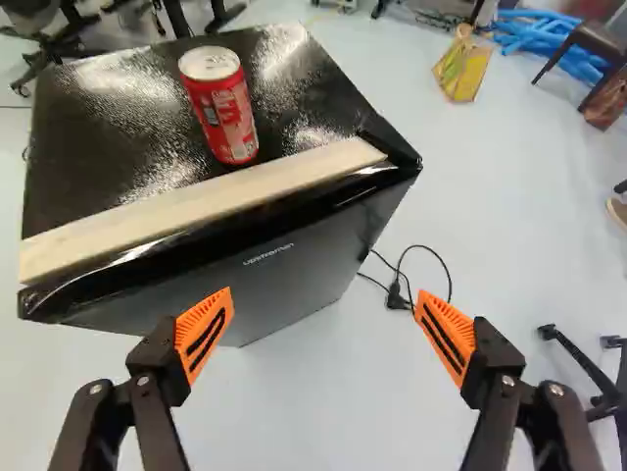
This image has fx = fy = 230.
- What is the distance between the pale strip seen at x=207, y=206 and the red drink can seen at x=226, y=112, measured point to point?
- 10.3 cm
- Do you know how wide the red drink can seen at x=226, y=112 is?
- 5.8 cm
